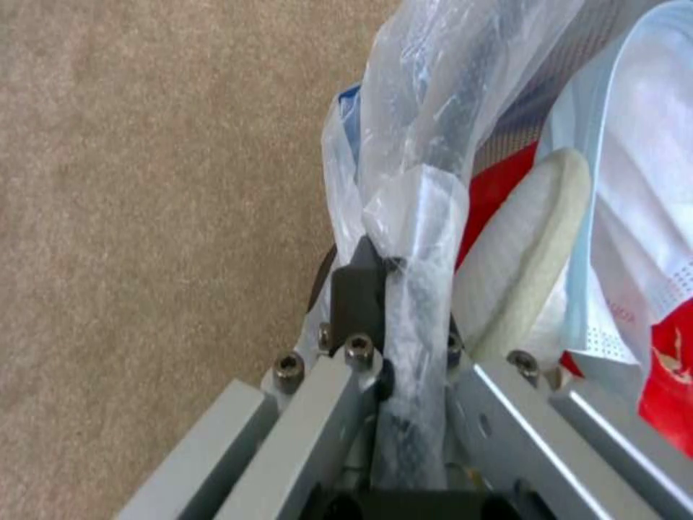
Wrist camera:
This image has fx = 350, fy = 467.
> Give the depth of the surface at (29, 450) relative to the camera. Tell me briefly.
Maybe 32.4 cm.
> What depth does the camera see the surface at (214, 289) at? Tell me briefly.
39.0 cm.
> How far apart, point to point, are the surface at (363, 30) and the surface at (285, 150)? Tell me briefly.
About 17.0 cm.
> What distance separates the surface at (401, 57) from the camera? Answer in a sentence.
I'd say 14.2 cm.
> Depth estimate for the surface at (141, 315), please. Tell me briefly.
36.9 cm from the camera.
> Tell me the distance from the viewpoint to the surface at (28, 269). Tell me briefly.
Roughly 35.5 cm from the viewpoint.
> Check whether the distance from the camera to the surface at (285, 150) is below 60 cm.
yes
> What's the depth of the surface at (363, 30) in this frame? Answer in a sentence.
That's 47.7 cm.
